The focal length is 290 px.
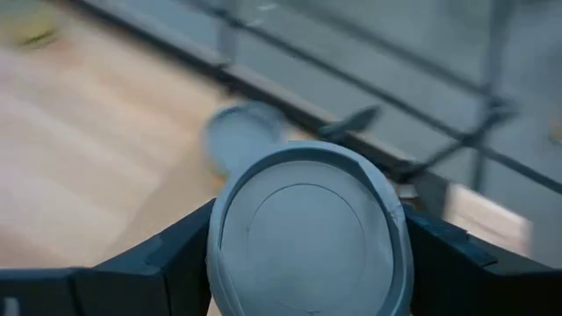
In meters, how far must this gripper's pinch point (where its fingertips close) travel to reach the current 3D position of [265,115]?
0.14

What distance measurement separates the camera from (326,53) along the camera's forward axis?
1.69m

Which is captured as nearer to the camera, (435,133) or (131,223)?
(131,223)

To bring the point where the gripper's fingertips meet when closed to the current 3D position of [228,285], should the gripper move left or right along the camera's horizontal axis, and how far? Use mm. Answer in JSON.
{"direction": "left", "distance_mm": 25}

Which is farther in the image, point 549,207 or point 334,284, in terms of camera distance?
point 549,207

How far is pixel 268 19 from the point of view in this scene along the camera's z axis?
171.6 centimetres

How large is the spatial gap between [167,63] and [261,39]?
1383 millimetres

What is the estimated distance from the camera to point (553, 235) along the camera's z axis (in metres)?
1.44

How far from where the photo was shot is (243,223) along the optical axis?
0.294 ft

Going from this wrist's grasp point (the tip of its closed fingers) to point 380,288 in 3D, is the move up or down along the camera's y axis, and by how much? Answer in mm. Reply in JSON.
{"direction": "down", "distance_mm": 20}

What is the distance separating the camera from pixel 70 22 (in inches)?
14.59

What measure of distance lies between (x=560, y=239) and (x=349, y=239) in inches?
78.21

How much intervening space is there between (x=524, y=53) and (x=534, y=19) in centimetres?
52.4

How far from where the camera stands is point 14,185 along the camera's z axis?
0.27m

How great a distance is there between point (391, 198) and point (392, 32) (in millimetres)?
2146

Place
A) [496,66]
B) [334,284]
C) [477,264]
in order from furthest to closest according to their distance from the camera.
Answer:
[496,66] → [334,284] → [477,264]

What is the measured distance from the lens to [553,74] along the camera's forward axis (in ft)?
6.74

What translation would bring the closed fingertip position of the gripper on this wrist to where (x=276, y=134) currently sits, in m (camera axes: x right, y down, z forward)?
(-0.013, -0.039, 0.123)

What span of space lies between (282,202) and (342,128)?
0.855 feet

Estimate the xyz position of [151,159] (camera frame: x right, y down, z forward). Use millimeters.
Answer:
(-138, 0, 308)

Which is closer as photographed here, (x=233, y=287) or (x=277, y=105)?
(x=233, y=287)

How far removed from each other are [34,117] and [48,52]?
0.314 feet

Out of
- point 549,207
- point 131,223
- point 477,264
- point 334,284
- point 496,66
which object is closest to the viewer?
point 477,264

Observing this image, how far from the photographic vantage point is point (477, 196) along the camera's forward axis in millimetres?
362

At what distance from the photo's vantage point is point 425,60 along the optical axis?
184.7 centimetres

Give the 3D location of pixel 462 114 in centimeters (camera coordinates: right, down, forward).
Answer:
(109.4, -27.0, 168.9)

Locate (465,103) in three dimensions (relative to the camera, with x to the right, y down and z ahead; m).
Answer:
(1.151, -0.348, 1.741)
